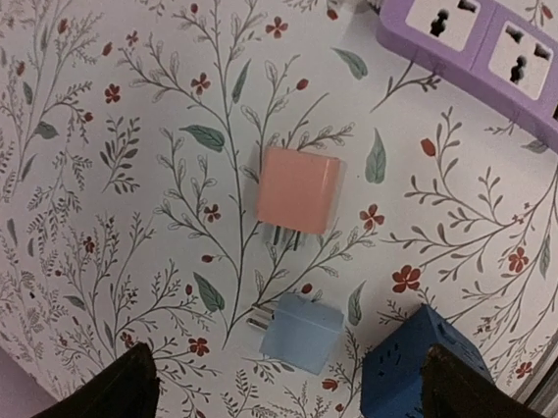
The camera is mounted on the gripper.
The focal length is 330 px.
Compare the strip and the pink plug at <300, 191>: which one is farther from the gripper's fingertips? Answer in JSON.
Answer: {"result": "strip"}
If the gripper travels 100 millimeters the way it's pointing, do its fingertips stop short of the point level with the light blue plug at <301, 331>? Answer in JSON.
Answer: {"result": false}
To reach the strip, does the light blue plug at <301, 331> need to go left or right, judging by the image? Answer in JSON.
Answer: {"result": "right"}
Which way, up or down in the image, would the light blue plug at <301, 331> have to slide to end up at the strip? Answer in JSON.
Answer: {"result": "up"}
